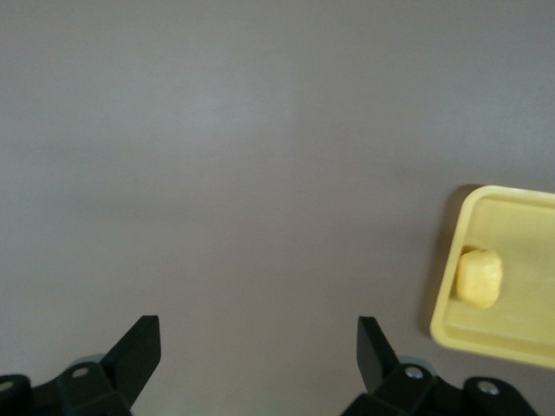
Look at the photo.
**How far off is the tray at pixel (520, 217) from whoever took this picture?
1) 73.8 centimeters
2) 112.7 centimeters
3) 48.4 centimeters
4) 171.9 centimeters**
3

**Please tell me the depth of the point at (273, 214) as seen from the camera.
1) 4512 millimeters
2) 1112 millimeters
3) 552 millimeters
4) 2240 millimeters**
3

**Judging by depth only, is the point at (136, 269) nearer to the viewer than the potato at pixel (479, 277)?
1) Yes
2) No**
2

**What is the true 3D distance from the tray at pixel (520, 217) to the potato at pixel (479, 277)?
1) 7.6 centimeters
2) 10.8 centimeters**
2

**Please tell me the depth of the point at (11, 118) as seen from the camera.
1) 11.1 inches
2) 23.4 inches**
2

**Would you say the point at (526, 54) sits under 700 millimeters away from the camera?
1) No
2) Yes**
2

